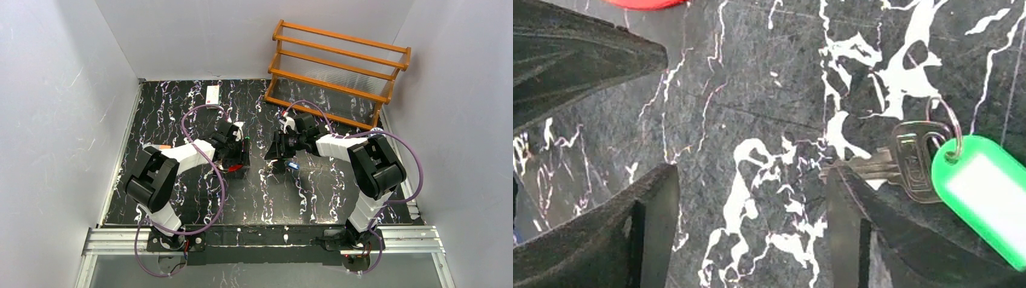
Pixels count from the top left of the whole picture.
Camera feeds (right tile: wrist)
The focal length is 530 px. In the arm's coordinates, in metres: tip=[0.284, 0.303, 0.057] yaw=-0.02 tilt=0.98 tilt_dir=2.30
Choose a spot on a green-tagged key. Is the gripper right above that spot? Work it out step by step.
Green-tagged key: at (989, 199)
Going straight down, the gripper lands at: (837, 146)
Error right in the picture ≈ 0.055 m
Error up in the picture ≈ -0.002 m
Picture right, in the arm's axes = (cos(yaw), sin(yaw)) = (cos(-0.02), sin(-0.02)) = (1.000, -0.020)
Picture up, in the arm's axes = (-sin(yaw), cos(yaw)) = (0.020, 1.000)
Move = error right × picture right + error up × picture up = 0.055 × (1.000, -0.020) + (-0.002) × (0.020, 1.000) = (0.055, -0.003) m
Target = tip + move = (0.284, 0.303) + (0.055, -0.003) = (0.339, 0.300) m
Length of the move = √(0.055² + (-0.003)²) = 0.055 m
Lined up (within 0.02 m)? 0.055 ≥ 0.02, so no
